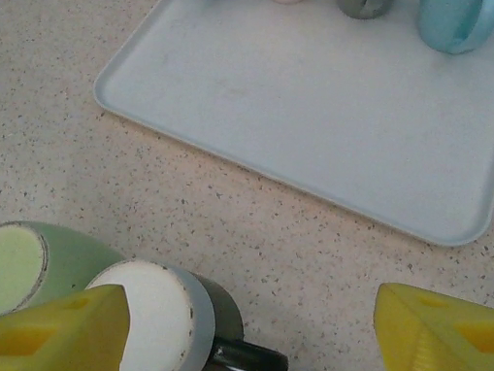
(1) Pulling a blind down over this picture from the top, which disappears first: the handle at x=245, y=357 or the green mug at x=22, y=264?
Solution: the green mug
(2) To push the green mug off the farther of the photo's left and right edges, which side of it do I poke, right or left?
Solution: left
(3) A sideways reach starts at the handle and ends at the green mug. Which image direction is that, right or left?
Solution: left
